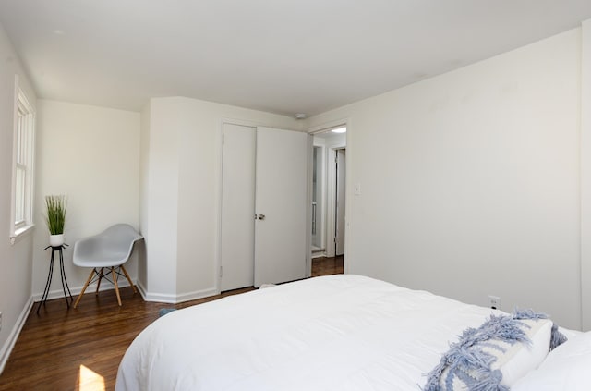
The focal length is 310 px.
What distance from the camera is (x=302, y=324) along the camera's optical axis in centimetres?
129

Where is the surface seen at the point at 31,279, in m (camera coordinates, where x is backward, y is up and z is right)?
(-3.32, -0.90, -2.82)

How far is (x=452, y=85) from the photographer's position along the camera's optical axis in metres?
2.54

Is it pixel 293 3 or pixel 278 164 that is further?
pixel 278 164

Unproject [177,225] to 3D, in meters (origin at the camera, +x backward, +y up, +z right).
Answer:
(-3.38, -0.32, -1.28)

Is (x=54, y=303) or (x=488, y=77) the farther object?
(x=54, y=303)

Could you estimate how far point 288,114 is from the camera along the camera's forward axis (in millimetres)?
4027

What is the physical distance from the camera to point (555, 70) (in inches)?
78.5

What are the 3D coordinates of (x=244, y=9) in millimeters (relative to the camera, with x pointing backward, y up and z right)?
(-1715, 1026, -283)

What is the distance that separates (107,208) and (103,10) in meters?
2.68

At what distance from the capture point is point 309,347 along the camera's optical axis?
1.11m

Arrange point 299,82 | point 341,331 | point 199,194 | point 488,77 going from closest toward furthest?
point 341,331, point 488,77, point 299,82, point 199,194

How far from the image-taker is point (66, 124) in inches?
139

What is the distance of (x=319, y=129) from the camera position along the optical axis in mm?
4051

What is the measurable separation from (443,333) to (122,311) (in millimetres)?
3034

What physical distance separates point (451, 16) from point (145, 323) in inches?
131

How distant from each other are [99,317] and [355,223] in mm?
2707

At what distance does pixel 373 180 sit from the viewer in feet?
10.6

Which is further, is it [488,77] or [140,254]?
[140,254]

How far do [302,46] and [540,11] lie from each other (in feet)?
4.53

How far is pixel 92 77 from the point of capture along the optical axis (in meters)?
2.75

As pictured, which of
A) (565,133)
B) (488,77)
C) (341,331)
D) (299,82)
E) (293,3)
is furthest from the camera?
(299,82)

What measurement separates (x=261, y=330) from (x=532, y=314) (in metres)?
1.02
